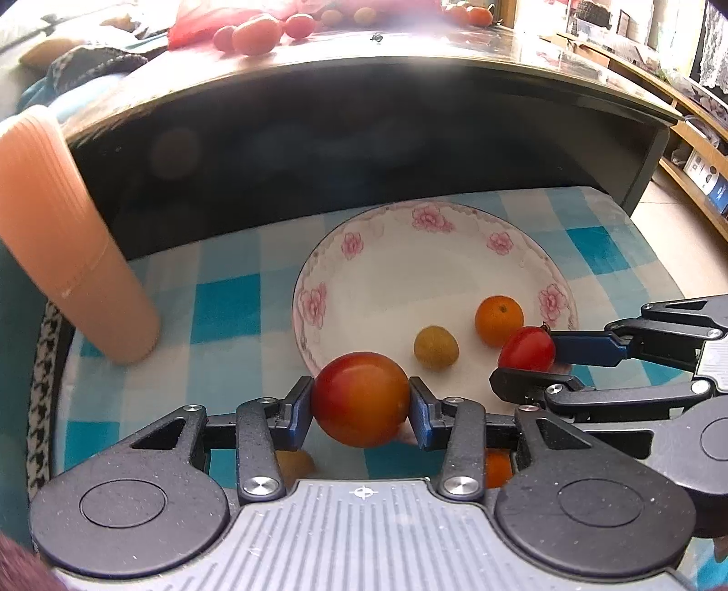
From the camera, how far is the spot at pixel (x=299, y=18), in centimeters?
approx. 22.6 centimeters
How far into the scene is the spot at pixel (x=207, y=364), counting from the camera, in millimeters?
approx. 218 millimeters
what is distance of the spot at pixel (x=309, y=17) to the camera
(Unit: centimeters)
approx. 22.9 centimeters
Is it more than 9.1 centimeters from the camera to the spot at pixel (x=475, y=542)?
no
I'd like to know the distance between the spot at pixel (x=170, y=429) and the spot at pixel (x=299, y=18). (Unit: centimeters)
approx. 33.5 centimeters
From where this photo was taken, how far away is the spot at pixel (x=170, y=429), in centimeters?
approx. 8.5 centimeters
